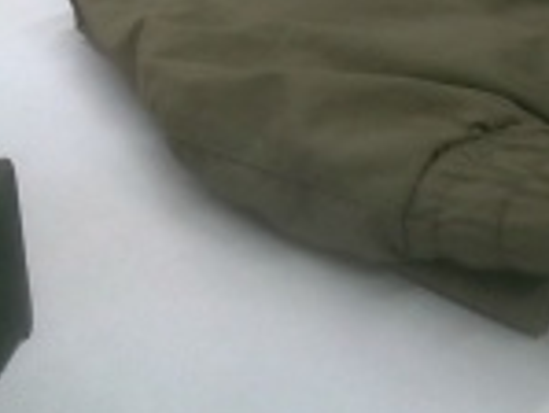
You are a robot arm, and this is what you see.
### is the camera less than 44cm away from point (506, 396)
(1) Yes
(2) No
1

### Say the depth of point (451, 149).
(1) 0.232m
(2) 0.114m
1

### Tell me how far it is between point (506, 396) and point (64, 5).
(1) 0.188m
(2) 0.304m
2

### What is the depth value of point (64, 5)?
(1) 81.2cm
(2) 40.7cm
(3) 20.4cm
2

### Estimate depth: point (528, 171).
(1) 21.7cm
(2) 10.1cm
1

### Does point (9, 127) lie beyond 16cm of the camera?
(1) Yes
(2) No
1

